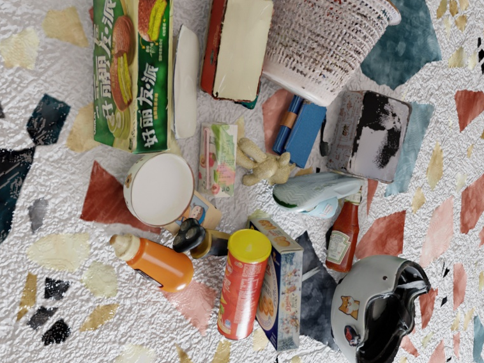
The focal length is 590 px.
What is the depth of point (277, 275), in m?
1.016
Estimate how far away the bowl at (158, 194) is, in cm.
89.1
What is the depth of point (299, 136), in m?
1.104
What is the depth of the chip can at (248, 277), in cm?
101.2
